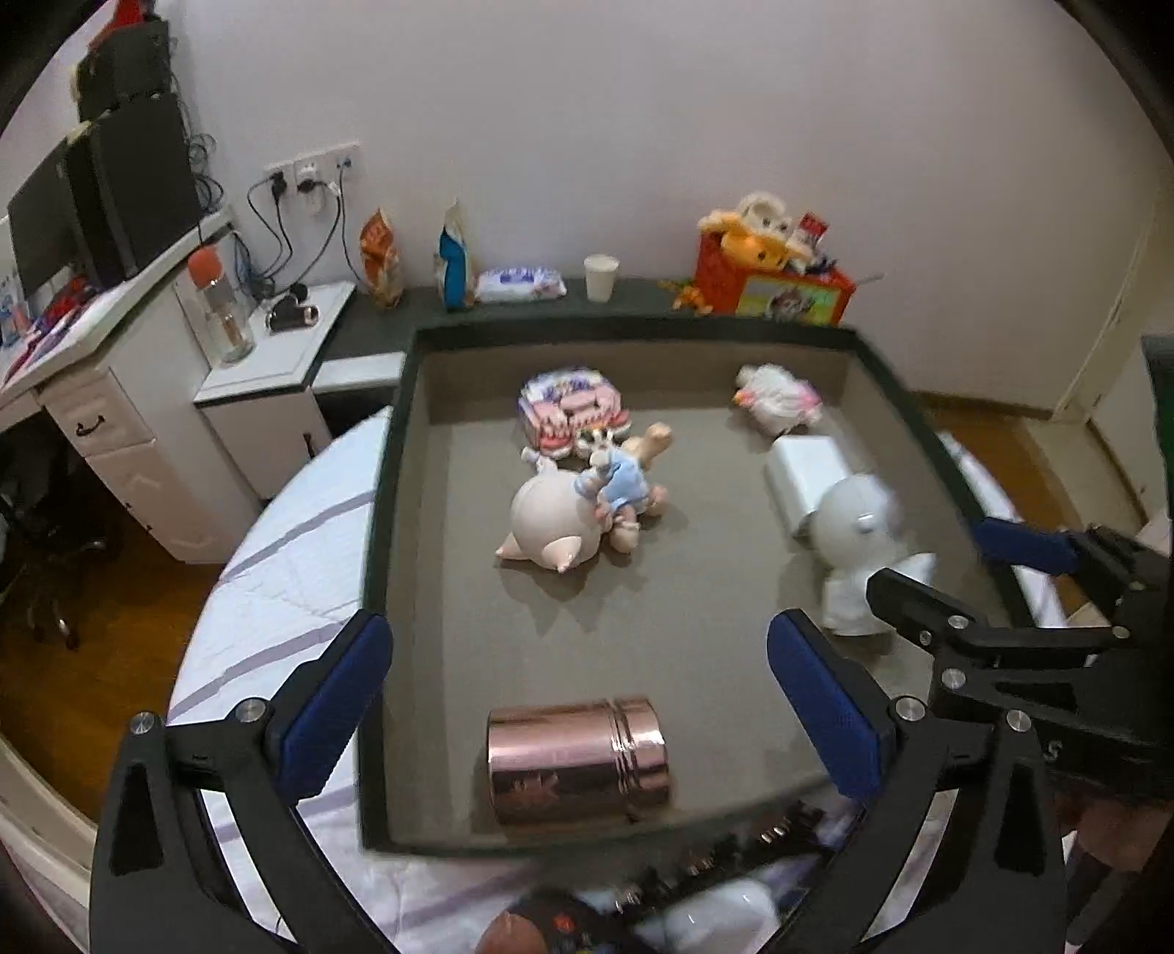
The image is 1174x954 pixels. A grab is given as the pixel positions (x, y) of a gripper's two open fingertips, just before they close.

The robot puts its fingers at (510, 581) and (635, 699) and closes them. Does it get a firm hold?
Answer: No

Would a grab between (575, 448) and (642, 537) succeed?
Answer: Yes

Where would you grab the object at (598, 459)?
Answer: [[504, 549], [678, 463]]

